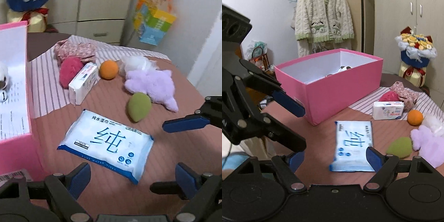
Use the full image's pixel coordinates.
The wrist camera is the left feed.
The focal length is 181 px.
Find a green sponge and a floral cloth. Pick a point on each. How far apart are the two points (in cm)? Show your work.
Green sponge: pixel (139, 106), depth ≈ 30.8 cm
Floral cloth: pixel (76, 48), depth ≈ 32.3 cm
Gap in the image plane ≈ 16.9 cm
Depth gap = 32.3 - 30.8 = 1.5 cm
Total distance = sqrt(gap in the image plane^2 + depth gap^2) = sqrt(16.9^2 + 1.5^2) = 17.0 cm
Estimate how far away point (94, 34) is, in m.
1.07
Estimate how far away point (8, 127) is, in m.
0.24
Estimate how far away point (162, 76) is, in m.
0.36
